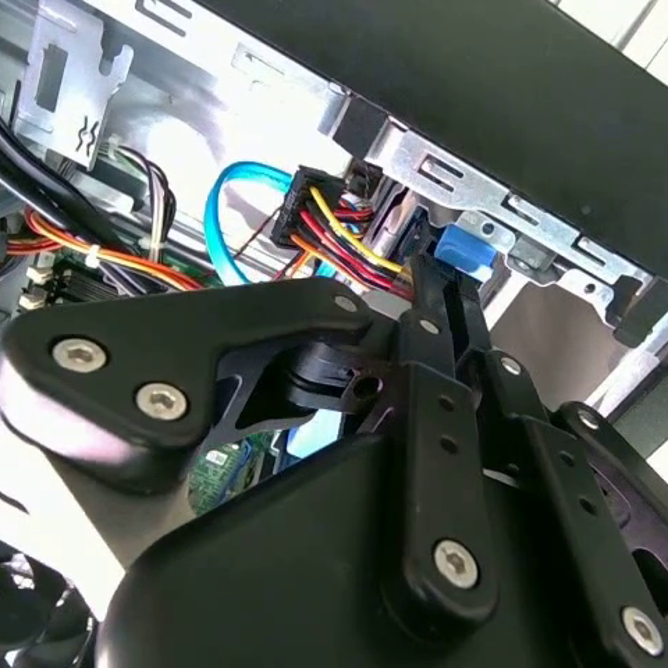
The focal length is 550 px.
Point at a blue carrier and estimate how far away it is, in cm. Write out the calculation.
Location: (462, 251)
Edge pixels: (440, 237), (492, 266)
Span in pixels = sqrt((492 - 440)^2 + (266 - 237)^2) = 60 px
Physical span: about 1.7 cm
Distance from the camera = focal length * physical span / span in pixels = 550 * 1.7 / 60 = 15.6 cm
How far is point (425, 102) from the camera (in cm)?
12.1
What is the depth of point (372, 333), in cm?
12.1
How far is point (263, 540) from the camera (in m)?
0.064
